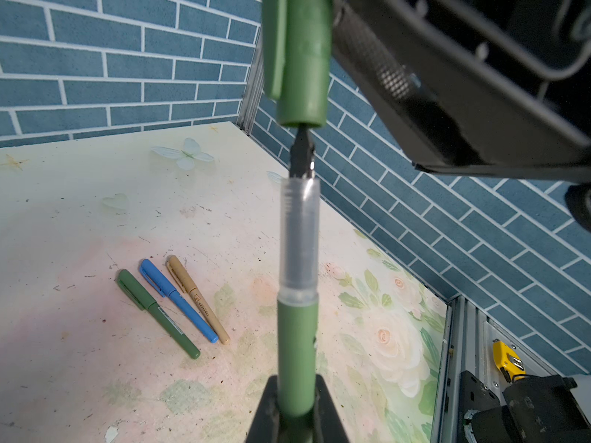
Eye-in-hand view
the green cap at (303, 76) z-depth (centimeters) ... 5.8
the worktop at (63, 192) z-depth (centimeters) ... 34.7
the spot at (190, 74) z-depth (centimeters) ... 52.4
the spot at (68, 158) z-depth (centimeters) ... 38.8
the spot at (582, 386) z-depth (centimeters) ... 27.3
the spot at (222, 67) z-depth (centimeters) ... 57.5
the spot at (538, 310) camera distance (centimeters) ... 51.9
